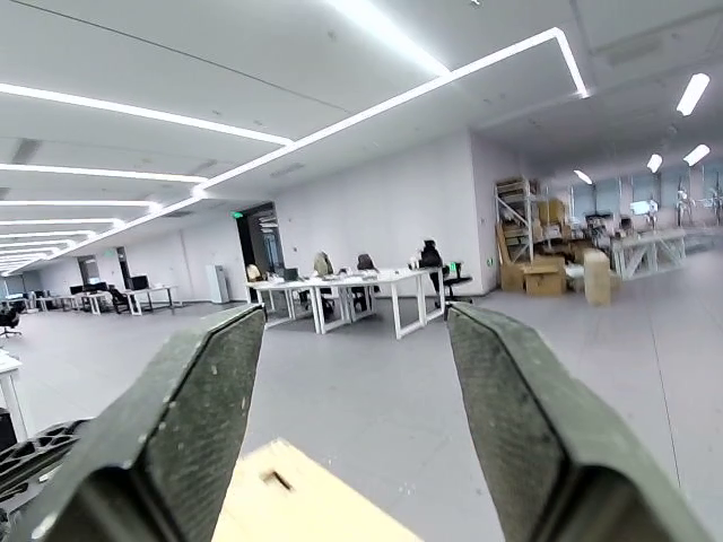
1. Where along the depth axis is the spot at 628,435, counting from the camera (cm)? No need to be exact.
5 cm
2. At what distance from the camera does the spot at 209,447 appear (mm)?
67 mm
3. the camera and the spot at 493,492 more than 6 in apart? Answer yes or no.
no
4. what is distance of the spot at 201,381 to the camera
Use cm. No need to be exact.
6 cm
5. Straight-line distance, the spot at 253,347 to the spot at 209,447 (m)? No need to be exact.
0.03 m
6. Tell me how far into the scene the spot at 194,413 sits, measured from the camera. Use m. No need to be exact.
0.06 m
